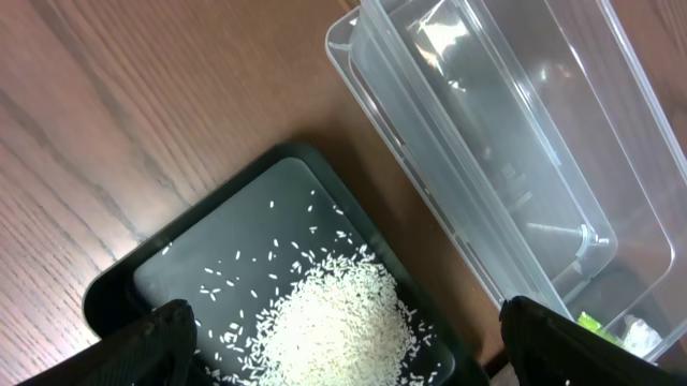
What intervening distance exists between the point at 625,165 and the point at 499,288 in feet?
0.62

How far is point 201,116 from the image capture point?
269 millimetres

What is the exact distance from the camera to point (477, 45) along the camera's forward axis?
0.31 meters

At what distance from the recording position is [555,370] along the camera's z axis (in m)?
0.07

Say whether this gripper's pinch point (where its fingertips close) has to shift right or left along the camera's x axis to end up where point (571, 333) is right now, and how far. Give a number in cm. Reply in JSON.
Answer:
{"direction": "right", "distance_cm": 4.7}

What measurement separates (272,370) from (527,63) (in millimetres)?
358

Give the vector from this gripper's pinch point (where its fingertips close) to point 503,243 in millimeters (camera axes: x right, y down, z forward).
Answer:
(104, -1, 133)

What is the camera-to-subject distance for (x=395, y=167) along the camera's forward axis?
302mm

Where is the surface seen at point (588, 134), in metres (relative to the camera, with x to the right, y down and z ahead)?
(0.241, -0.059, 0.344)

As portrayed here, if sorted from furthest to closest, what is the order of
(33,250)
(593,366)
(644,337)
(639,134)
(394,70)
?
(639,134) → (644,337) → (33,250) → (394,70) → (593,366)

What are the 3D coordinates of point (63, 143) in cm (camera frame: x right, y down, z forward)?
(-20.6, -3.7, 25.2)

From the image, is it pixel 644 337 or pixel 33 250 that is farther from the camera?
pixel 644 337

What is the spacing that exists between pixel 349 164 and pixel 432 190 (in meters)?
0.08

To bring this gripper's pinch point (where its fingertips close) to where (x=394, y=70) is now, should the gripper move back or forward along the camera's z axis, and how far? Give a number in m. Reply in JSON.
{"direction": "forward", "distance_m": 0.122}

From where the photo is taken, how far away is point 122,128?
0.26 meters

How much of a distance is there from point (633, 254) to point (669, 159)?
0.11 meters

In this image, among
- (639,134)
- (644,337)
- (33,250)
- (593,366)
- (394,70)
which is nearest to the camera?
(593,366)

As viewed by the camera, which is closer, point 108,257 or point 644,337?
point 108,257

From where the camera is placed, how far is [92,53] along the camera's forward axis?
0.25 meters

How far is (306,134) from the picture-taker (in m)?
0.29

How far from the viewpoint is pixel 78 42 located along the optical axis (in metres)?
0.25

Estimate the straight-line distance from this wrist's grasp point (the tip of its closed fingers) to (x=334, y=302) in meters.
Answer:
0.21

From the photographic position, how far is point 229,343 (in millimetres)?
282

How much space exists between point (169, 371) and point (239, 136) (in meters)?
0.22

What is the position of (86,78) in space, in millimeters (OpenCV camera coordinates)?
(-190, -84, 252)

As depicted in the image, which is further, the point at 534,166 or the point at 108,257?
the point at 534,166

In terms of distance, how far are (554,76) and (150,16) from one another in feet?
1.17
